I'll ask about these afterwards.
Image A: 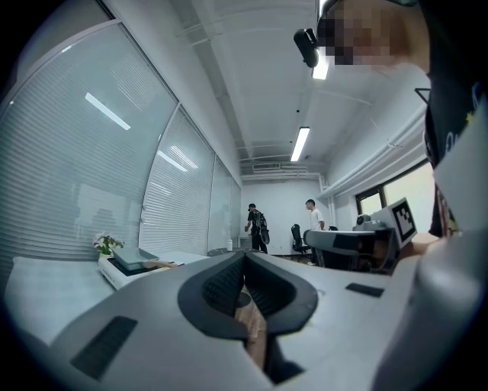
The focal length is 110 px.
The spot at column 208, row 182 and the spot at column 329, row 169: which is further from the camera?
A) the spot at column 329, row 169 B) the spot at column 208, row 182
A)
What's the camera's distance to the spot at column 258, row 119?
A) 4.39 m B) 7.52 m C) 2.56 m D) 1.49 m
C)
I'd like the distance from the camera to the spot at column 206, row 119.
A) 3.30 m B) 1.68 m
B)
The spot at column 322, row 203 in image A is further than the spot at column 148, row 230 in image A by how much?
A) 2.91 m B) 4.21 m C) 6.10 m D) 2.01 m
A)
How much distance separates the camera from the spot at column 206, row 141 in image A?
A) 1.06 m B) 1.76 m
B)
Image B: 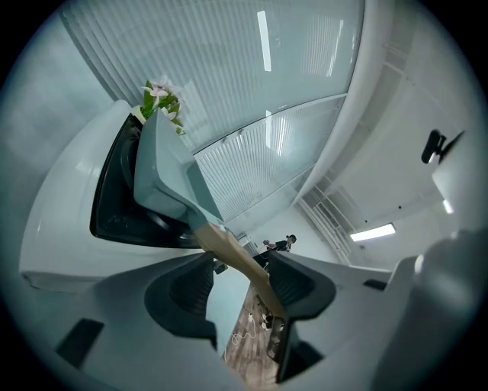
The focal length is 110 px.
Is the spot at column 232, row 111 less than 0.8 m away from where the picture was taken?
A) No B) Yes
B)
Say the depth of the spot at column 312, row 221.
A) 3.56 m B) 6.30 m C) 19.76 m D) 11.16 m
A)
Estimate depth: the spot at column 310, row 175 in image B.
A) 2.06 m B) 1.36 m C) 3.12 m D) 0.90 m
A)
